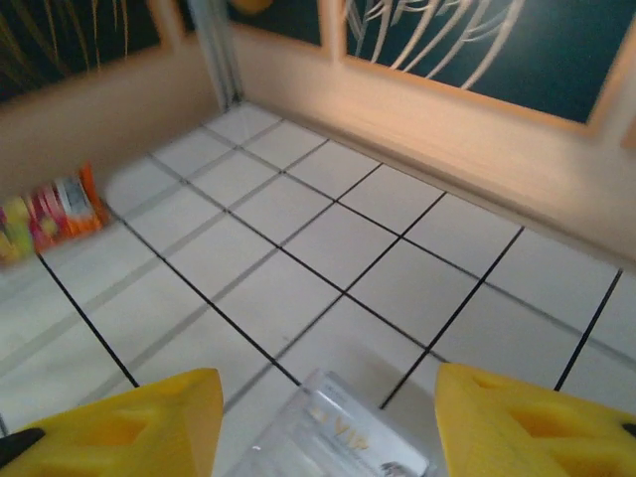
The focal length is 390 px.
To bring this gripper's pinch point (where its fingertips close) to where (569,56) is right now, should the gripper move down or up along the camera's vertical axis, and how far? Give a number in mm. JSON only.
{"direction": "up", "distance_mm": 206}

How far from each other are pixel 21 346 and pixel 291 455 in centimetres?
30.4

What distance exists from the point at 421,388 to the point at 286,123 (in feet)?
1.53

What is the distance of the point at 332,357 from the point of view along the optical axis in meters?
0.36

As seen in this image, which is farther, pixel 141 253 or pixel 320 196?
pixel 320 196

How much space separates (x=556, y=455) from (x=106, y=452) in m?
0.07

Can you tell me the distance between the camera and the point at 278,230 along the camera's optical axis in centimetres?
47.9

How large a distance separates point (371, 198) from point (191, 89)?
429 millimetres

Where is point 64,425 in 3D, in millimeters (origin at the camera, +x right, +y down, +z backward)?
(-43, 31, -66)

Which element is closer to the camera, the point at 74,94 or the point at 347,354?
the point at 347,354

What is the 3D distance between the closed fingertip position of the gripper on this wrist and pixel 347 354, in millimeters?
278

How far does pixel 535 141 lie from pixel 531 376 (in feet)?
0.81

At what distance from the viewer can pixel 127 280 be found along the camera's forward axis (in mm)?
444

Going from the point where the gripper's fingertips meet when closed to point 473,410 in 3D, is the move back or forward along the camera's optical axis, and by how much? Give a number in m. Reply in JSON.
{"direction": "back", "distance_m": 0.022}

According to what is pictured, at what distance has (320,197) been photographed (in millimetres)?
512

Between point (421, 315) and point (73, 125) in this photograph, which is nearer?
point (421, 315)

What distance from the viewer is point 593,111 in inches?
14.50

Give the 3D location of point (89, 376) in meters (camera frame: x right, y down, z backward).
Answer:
(-0.215, 0.126, -0.368)

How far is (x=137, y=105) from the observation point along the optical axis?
650 millimetres

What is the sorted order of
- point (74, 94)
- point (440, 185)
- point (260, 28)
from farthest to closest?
point (260, 28), point (74, 94), point (440, 185)

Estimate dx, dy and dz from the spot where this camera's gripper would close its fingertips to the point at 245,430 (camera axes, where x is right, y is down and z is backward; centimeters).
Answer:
(-6.1, 12.1, -23.0)

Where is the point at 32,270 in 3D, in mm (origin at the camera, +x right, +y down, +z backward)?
(-343, 34, -467)

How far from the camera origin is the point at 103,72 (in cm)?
59.4

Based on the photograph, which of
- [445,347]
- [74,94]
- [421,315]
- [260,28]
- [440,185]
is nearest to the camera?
[445,347]

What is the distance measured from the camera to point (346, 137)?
601 millimetres

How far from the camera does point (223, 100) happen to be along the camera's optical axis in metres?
0.76

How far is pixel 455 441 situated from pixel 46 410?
15.63 inches
